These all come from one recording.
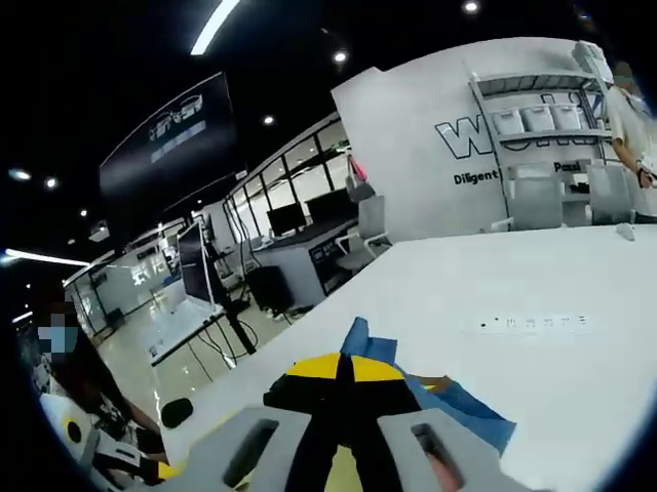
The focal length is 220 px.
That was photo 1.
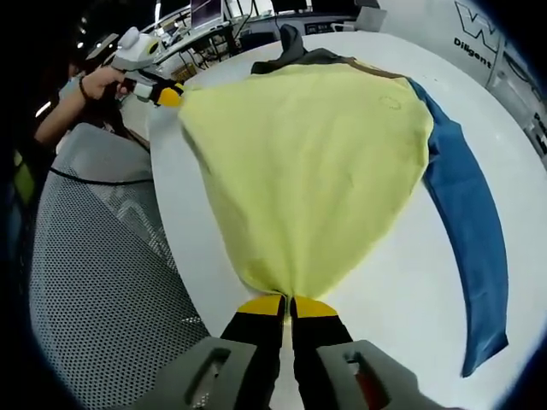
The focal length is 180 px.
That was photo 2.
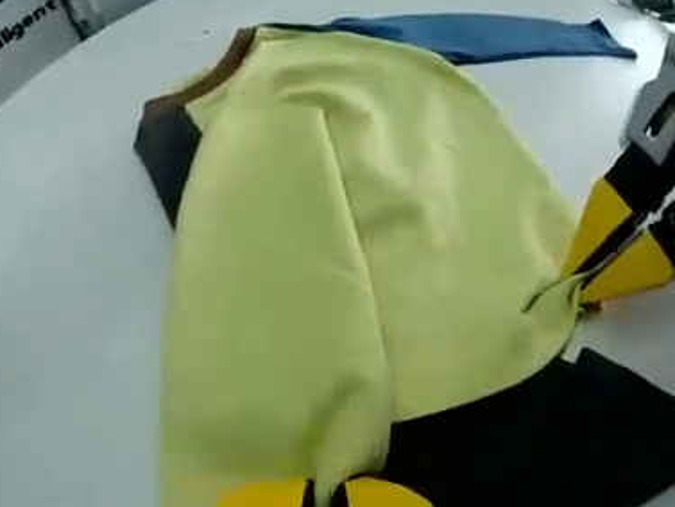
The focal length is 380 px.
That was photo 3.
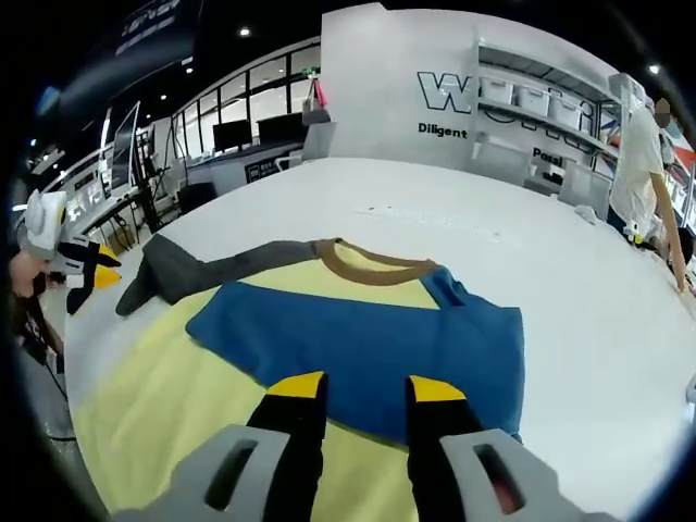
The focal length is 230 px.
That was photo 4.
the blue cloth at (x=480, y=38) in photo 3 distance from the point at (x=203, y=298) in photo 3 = 0.34 meters.
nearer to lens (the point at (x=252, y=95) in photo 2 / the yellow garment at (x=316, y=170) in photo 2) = The yellow garment at (x=316, y=170) in photo 2.
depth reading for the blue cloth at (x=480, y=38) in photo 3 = 0.31 meters.
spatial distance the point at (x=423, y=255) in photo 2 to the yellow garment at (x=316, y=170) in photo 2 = 0.12 meters.
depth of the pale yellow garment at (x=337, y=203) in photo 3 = 0.18 meters.
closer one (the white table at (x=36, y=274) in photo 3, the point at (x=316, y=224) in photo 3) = The point at (x=316, y=224) in photo 3.
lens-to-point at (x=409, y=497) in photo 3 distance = 0.08 meters.
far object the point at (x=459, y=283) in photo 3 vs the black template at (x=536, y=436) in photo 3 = The point at (x=459, y=283) in photo 3.
